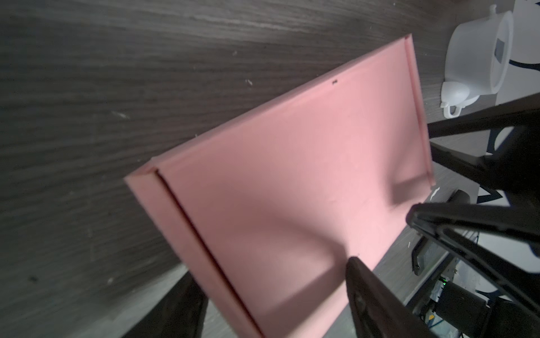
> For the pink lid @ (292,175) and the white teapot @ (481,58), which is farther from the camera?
the white teapot
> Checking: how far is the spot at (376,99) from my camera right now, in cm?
10.2 cm
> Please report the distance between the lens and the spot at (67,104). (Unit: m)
0.070 m
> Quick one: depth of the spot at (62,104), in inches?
2.7 in
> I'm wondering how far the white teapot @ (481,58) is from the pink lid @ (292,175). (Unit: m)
0.288 m
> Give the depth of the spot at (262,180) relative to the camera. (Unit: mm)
71 mm
